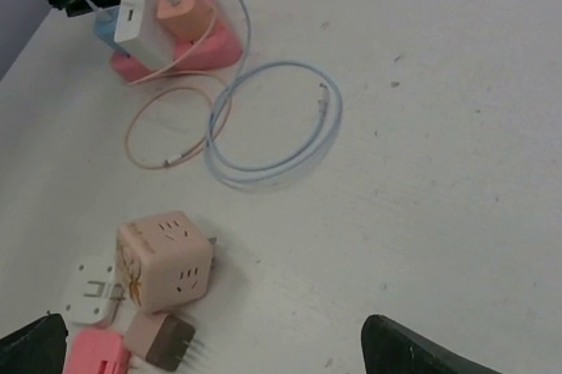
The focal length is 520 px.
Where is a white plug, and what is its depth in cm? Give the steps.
Position in the image: (138, 33)
Edges: (114, 40), (158, 23)
Span in pixels = sqrt((158 - 114)**2 + (40 - 23)**2) = 47 px
True span ~ 4.5 cm
Depth = focal length * true span / span in pixels = 520 * 4.5 / 47 = 49.8 cm
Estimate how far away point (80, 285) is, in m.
0.474
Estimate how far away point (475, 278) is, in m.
0.328
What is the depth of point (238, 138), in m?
0.474
